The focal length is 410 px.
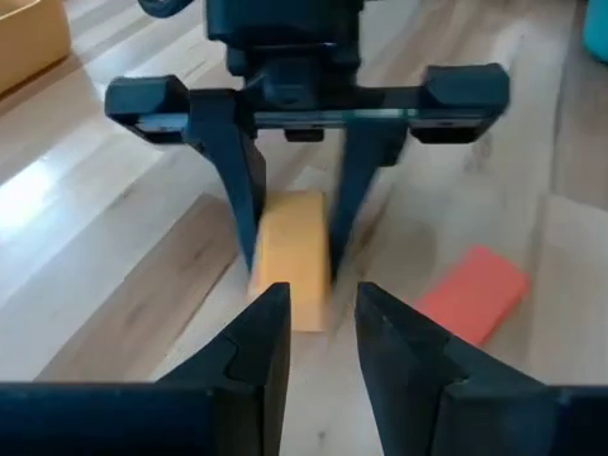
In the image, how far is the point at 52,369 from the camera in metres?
0.171

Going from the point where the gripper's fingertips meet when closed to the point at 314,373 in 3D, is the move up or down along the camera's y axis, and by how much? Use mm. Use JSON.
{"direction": "down", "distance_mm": 41}

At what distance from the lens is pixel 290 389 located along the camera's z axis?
168 millimetres

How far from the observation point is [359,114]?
18.1 cm

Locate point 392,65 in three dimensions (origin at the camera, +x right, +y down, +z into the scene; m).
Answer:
(0.071, -0.132, 0.337)

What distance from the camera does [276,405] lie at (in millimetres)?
76

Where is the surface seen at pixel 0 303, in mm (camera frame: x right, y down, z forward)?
(-147, 36, 191)

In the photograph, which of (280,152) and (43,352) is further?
(280,152)

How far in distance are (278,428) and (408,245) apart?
152mm

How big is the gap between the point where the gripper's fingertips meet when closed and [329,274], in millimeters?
80

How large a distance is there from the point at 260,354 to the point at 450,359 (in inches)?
1.21

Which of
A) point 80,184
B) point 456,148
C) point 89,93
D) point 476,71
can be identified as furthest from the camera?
point 89,93

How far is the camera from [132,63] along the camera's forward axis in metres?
0.337

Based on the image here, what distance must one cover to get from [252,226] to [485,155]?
0.539ft

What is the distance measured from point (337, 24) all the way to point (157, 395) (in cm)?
15.1

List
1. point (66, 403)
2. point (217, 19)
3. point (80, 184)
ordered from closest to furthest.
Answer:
point (66, 403) < point (217, 19) < point (80, 184)

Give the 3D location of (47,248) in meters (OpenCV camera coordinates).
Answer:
(-0.137, 0.011, 0.213)

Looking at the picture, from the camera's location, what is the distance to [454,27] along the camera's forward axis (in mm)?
381

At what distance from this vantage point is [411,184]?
24.8cm

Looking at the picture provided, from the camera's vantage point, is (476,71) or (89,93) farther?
(89,93)

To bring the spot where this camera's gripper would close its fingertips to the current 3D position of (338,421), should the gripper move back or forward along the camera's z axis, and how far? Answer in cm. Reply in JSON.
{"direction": "forward", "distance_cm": 5.1}

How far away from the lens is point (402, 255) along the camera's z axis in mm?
213

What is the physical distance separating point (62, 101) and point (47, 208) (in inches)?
4.45

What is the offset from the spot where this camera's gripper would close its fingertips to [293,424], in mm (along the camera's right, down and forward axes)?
(-10, 57, 50)

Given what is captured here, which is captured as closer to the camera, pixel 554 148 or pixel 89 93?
pixel 554 148

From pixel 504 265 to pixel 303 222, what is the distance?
0.314ft

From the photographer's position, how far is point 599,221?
9.07 inches
